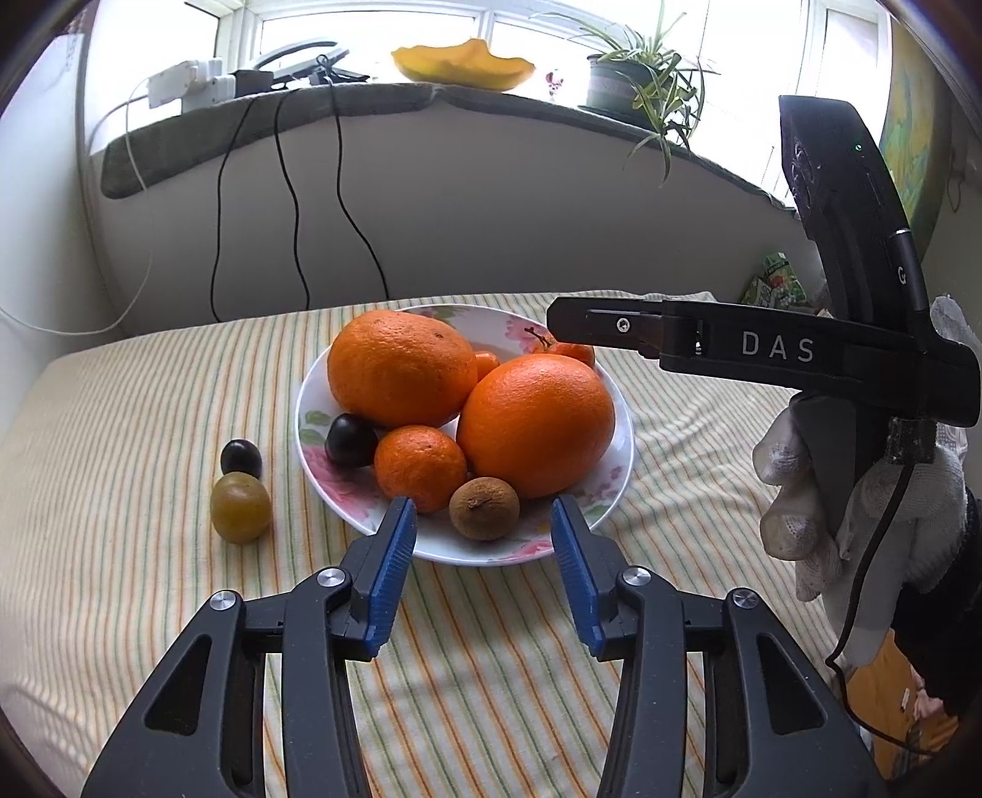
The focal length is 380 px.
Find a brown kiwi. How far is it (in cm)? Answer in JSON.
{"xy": [485, 508], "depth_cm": 13.7}
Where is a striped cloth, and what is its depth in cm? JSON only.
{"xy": [485, 697], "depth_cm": 12.0}
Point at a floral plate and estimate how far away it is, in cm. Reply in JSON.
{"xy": [353, 494], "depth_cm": 15.3}
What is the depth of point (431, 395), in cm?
15.9
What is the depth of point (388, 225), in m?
0.405
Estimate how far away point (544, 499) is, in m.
0.173
